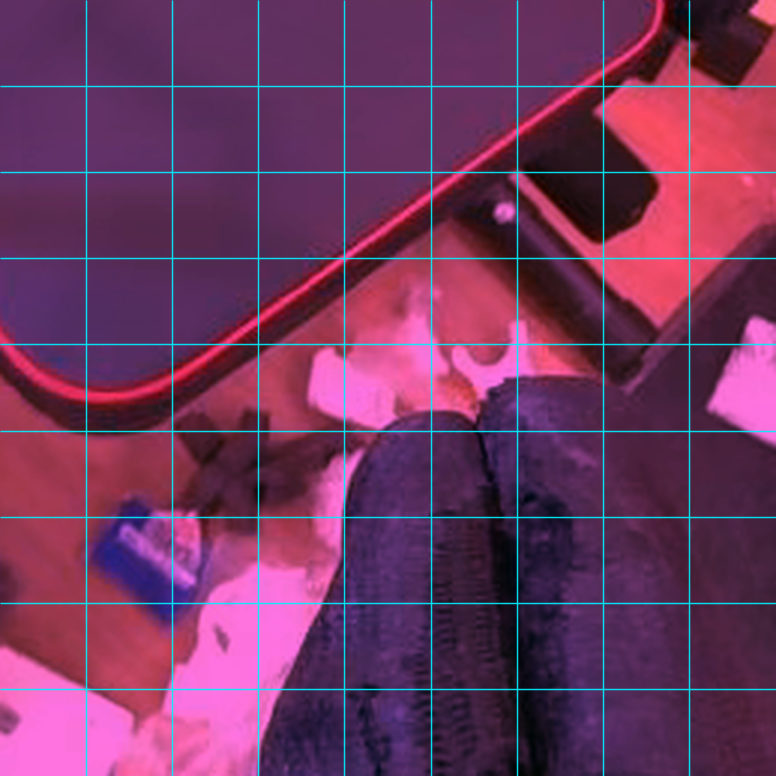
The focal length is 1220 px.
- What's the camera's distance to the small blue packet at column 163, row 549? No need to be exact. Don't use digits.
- Twenty-eight inches.
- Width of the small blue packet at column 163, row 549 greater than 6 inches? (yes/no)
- No.
